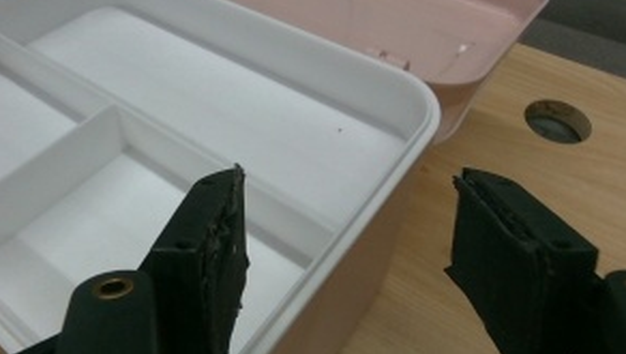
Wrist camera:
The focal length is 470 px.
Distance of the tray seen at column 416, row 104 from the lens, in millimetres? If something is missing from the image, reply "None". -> 180 millimetres
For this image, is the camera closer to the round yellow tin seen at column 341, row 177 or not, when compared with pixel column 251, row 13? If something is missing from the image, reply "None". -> None
